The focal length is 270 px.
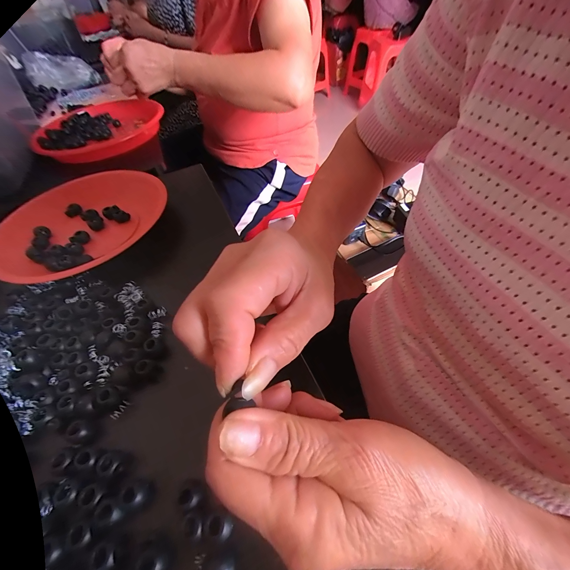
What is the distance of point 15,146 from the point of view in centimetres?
44.5

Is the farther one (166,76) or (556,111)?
(166,76)

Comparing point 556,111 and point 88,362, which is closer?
point 556,111

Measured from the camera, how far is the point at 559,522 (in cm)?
11.8

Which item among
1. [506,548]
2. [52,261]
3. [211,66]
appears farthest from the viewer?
[211,66]

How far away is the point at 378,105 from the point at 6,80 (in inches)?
29.17

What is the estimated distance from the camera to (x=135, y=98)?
0.590 meters

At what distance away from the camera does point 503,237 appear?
0.166 metres

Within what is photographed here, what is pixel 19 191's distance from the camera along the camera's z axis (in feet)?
1.393

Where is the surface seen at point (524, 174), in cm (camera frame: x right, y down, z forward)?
(14.1, -6.5, 15.7)

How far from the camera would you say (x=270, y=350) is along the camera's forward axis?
0.130 m

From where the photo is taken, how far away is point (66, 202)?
0.358 meters

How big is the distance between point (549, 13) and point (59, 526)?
393 millimetres

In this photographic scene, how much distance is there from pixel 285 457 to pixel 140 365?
14.8 cm

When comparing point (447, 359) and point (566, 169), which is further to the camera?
point (447, 359)

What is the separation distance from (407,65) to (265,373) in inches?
10.94

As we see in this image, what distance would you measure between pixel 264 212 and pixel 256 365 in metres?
0.719

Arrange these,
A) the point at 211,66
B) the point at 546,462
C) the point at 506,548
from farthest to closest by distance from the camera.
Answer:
the point at 211,66
the point at 546,462
the point at 506,548

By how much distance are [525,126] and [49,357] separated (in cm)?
36.9

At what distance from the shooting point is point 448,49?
7.86 inches

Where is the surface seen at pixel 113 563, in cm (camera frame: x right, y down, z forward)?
(-9.0, 14.6, 13.9)

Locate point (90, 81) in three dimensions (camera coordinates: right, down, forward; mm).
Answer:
(-613, -643, 842)

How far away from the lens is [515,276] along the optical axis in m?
0.163
